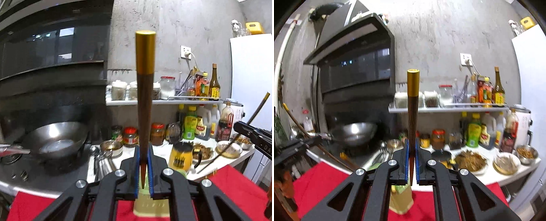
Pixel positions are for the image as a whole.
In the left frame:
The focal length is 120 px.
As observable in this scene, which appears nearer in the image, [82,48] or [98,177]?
[98,177]

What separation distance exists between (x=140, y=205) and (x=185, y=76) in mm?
683

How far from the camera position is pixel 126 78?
0.71 m

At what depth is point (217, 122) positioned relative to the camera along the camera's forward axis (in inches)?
30.60

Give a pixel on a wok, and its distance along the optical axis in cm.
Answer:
(55,141), 56.5 cm

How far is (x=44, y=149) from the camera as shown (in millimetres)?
492

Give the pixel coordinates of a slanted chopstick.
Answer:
[257,110]

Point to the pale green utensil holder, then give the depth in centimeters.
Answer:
[152,206], 25.8 centimeters

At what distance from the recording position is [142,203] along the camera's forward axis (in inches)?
10.16

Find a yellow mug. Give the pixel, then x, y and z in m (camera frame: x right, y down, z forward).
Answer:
(180, 158), at (0.170, 0.183, 0.431)

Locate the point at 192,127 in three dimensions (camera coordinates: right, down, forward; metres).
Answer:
(0.397, 0.116, 0.796)

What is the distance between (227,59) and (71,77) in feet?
4.14

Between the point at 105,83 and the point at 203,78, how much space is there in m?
0.63

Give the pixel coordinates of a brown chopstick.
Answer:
(144,107)

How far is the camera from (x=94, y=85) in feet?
2.17

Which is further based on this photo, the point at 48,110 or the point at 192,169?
the point at 48,110

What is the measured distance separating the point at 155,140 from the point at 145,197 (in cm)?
50.0

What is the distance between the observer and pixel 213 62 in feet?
2.69

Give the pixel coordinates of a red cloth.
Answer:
(28, 208)

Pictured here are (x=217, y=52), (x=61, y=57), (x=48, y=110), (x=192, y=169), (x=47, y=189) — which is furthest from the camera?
(x=217, y=52)

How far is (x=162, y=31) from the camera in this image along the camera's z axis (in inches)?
27.13

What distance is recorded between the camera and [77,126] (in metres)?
0.62

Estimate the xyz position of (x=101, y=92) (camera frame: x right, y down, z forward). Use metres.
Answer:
(-0.198, -0.101, 0.683)
